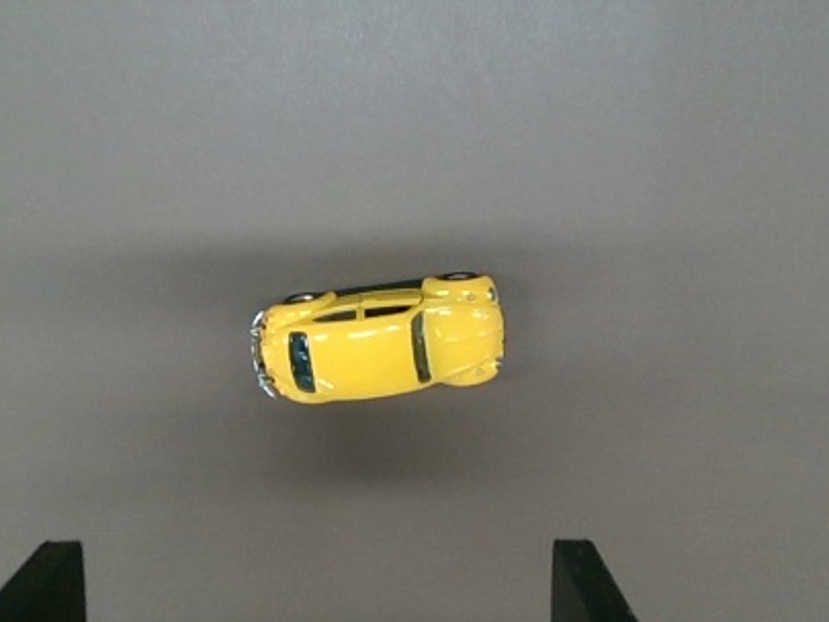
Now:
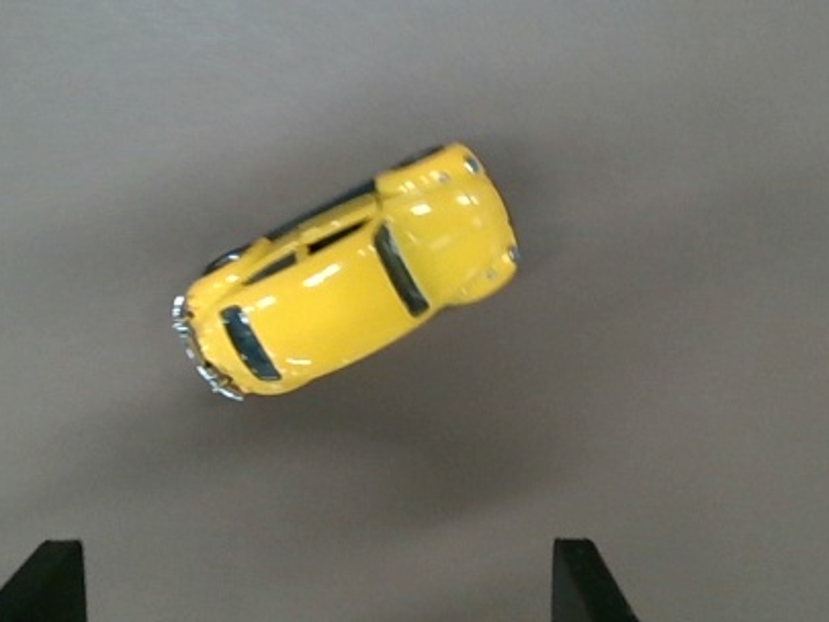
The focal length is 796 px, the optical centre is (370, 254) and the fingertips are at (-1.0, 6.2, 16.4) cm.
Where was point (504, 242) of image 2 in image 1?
[495, 353]
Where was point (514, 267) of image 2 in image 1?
[497, 372]
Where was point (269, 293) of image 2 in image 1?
[326, 332]
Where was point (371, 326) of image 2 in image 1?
[388, 378]
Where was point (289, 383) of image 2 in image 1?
[315, 397]
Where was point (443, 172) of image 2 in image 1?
[471, 293]
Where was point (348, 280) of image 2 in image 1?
[383, 343]
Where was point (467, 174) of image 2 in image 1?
[486, 299]
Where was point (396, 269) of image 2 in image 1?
[418, 346]
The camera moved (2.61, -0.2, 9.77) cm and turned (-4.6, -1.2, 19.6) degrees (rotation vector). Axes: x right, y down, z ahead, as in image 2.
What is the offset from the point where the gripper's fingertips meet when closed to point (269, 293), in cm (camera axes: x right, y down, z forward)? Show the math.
Match in image 1: (326, 332)
Lens distortion: small
Without the rotation = (326, 332) rotated by (4.6, 1.2, -19.6) degrees = (360, 276)
Disparity in x = 360 − 269 = 91 px
Pixels from centre = 360 − 370 = -10 px
Depth = (focal length × move right − pixels from centre × move ahead) / disparity = (796 × 2.61 − (-10) × 9.77) / 91 = (2077.56 − (-97.7)) / 91 = 2175.26 / 91 = 23.9 cm
Right of the camera = (x − centre x) × depth / focal length = (269 − 370) × 23.9 / 796 = -3.0 cm
Down from the camera = (y − centre y) × depth / focal length = (293 − 254) × 23.9 / 796 = 1.2 cm
Offset = (right, down, depth) − fingertips = (-3.0, 1.2, 23.9) − (-1.0, 6.2, 16.4) = (-2.0, -5.0, 7.5) cm
Is that point where the fingertips would close? no
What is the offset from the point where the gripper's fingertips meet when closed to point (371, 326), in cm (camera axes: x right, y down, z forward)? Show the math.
Match in image 1: (388, 378)
Lens distortion: small
Without the rotation = (388, 378) rotated by (4.6, 1.2, -19.6) degrees = (434, 299)
Disparity in x = 434 − 371 = 63 px
Pixels from centre = 434 − 370 = 64 px
Depth = (focal length × move right − pixels from centre × move ahead) / disparity = (796 × 2.61 − 64 × 9.77) / 63 = (2077.56 − 625.28) / 63 = 1452.28 / 63 = 23.1 cm
Right of the camera = (x − centre x) × depth / focal length = (371 − 370) × 23.1 / 796 = 0.0 cm
Down from the camera = (y − centre y) × depth / focal length = (326 − 254) × 23.1 / 796 = 2.1 cm
Offset = (right, down, depth) − fingertips = (0.0, 2.1, 23.1) − (-1.0, 6.2, 16.4) = (1.0, -4.1, 6.7) cm
Is that point where the fingertips would close? no
